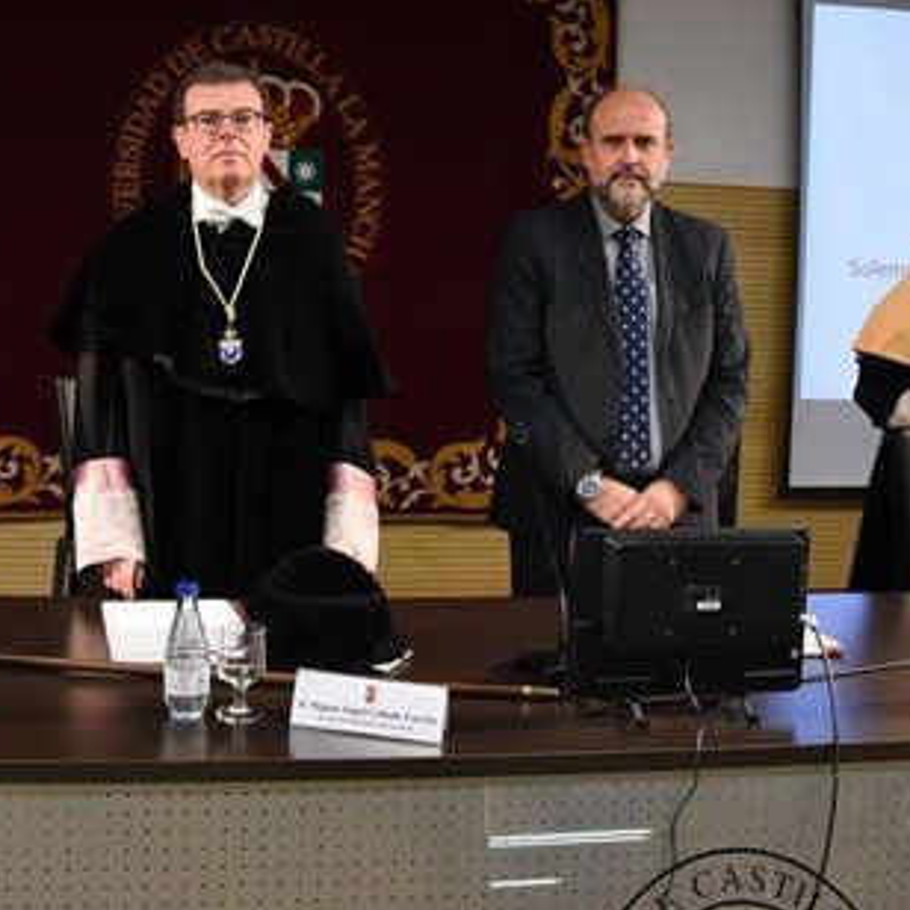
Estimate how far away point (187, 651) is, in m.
1.556
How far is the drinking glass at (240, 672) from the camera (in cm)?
161.8
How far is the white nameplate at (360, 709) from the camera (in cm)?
152.9
